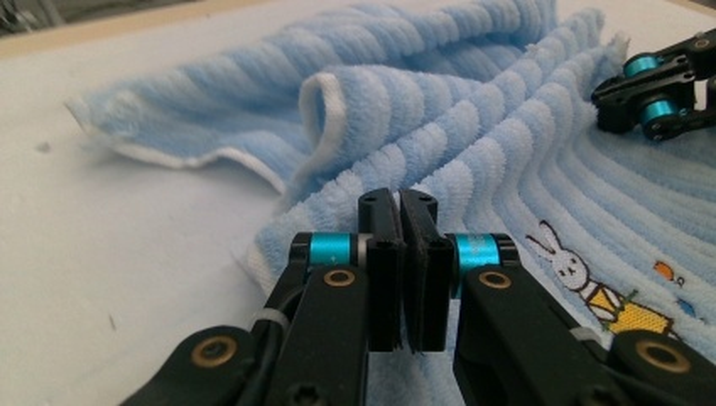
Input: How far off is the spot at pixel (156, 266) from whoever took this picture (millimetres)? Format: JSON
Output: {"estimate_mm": 132}
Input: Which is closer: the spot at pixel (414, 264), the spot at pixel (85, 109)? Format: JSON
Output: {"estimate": "spot at pixel (414, 264)"}
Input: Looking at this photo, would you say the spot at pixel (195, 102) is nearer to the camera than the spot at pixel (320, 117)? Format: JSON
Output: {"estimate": false}
